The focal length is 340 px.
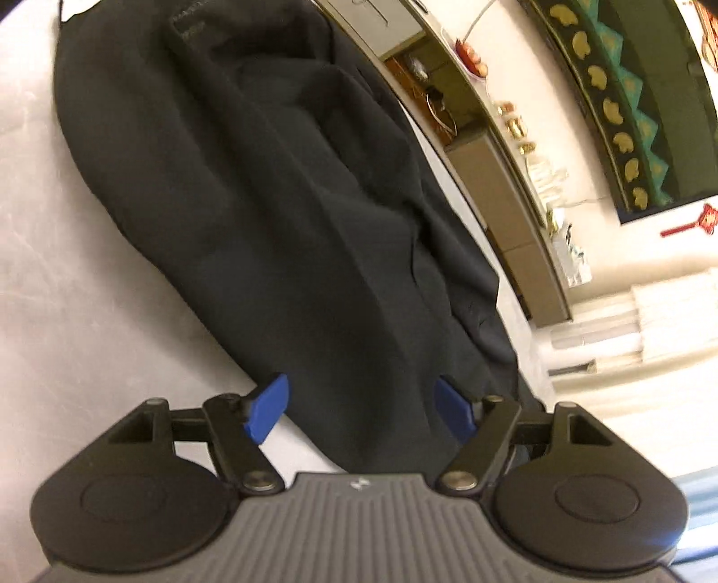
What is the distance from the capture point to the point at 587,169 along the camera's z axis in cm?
141.2

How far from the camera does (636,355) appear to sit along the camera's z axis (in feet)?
5.459

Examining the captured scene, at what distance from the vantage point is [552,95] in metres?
1.225

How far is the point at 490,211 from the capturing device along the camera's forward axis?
4.818 feet

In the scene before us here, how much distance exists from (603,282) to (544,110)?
4.040 feet

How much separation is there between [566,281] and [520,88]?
3.885ft

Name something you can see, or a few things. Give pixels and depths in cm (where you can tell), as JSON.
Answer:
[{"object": "cloth", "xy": [389, 176]}, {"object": "pale marble table", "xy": [90, 314], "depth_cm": 12.2}]

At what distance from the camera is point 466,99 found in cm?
130.9

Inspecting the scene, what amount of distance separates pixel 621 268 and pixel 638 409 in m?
0.940

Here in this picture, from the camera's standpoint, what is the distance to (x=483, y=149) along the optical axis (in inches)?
49.57

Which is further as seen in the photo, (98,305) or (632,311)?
(632,311)

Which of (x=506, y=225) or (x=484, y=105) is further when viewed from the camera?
(x=506, y=225)

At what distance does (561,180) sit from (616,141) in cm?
39.2

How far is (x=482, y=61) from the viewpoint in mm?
1248

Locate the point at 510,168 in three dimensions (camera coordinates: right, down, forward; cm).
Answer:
(66.2, -61.2, 132.8)

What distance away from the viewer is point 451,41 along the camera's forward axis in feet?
3.709

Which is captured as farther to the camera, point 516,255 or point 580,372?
point 580,372

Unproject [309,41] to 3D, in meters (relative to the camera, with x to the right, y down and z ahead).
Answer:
(-0.047, -0.225, 0.219)
